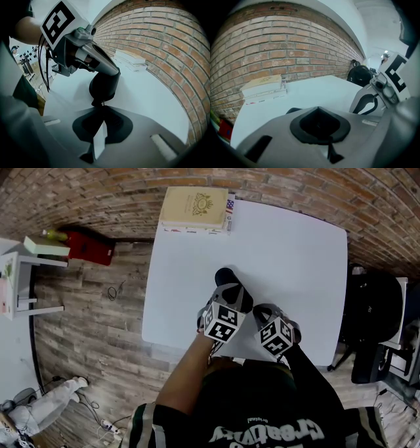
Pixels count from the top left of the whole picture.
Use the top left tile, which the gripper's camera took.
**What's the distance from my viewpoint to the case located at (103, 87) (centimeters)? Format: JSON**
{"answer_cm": 11.2}

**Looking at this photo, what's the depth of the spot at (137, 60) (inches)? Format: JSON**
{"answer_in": 10.2}

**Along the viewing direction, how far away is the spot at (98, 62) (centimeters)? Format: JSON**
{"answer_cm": 10.5}

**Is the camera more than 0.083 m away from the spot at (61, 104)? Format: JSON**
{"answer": true}

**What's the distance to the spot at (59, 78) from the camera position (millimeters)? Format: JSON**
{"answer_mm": 197}

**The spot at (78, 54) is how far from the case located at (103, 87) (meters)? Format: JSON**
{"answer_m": 0.094}

